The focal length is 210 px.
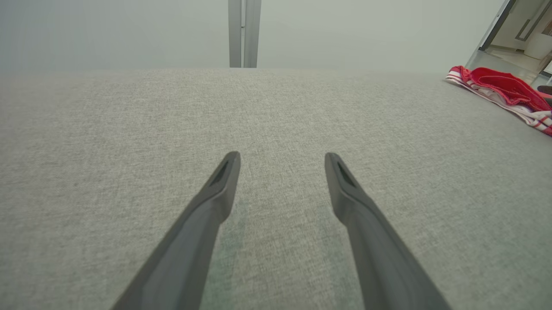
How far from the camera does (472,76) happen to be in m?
0.34

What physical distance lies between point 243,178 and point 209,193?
0.06 metres

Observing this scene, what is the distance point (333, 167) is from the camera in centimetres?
9.7

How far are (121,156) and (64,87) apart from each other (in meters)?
0.14

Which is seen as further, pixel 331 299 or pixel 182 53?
pixel 182 53

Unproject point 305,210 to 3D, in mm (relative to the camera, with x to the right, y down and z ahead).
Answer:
(17, 37, 123)

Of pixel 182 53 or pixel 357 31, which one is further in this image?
pixel 357 31

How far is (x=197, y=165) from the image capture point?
0.14m

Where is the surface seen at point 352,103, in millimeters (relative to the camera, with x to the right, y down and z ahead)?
(86, -49, 236)

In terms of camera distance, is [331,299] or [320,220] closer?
[331,299]

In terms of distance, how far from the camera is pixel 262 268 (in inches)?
3.85

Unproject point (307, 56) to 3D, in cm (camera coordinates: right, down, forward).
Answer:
(9.7, -28.2, 64.7)

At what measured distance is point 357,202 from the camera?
0.255ft

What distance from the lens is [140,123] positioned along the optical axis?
0.17m

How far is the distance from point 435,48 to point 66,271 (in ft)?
3.52

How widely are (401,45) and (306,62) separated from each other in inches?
14.15

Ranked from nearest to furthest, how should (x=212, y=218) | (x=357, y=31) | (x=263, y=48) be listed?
1. (x=212, y=218)
2. (x=263, y=48)
3. (x=357, y=31)

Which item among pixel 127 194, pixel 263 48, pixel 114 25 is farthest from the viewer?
pixel 263 48

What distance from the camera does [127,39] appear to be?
489mm

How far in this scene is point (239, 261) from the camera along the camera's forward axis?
0.10 meters

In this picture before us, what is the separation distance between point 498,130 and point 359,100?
0.17 m

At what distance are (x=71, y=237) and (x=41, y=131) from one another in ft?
0.35

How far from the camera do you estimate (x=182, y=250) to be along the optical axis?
58 millimetres
